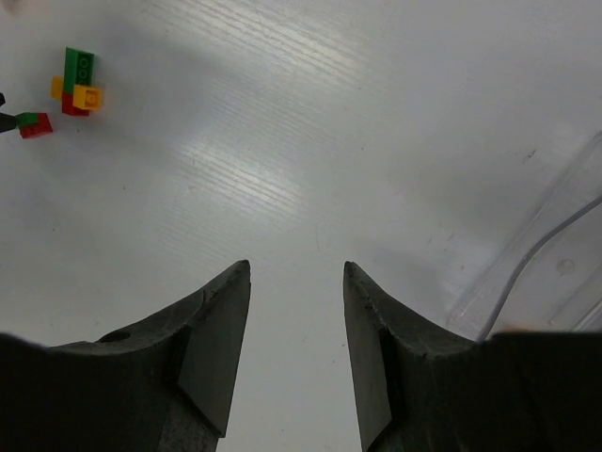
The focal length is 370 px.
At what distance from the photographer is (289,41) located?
23.7 centimetres

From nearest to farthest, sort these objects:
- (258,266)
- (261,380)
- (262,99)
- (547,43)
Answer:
(547,43) < (262,99) < (258,266) < (261,380)

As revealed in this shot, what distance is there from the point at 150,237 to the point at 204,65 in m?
0.144

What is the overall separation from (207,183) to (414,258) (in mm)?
161

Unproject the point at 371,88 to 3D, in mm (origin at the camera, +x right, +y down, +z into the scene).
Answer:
(39, -86, 232)

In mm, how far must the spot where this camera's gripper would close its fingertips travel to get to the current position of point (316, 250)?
122

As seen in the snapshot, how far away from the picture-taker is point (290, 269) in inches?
11.05

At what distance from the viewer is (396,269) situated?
0.259 meters

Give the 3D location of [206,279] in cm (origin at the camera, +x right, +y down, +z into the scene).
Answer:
(-8.4, 4.5, 30.3)

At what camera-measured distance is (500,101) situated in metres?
0.216

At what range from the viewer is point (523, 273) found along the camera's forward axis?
23.7 cm

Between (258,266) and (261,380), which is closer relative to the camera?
(258,266)

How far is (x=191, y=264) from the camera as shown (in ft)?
0.994

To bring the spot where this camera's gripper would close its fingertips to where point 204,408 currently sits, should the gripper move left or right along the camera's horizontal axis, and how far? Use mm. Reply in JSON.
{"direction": "left", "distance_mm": 20}

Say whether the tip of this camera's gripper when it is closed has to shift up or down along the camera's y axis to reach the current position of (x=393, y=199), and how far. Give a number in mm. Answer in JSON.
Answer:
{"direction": "up", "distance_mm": 35}

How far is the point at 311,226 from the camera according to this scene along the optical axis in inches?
10.52

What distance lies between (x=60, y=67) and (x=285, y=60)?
18.5 centimetres

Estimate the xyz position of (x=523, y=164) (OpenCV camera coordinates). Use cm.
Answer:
(13.0, -3.6, 22.1)

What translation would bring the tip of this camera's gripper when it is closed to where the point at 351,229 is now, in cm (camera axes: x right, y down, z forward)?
(3.5, -1.5, 11.1)

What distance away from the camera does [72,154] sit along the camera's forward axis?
0.305 metres

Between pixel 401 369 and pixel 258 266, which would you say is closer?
pixel 401 369

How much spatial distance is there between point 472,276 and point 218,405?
0.652 feet

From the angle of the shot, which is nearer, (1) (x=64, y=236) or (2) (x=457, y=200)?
(2) (x=457, y=200)

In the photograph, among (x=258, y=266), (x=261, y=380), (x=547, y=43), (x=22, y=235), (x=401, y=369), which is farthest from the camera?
(x=22, y=235)

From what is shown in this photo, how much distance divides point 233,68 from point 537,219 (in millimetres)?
220

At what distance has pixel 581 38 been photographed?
198 millimetres

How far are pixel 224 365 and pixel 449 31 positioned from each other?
0.703 ft
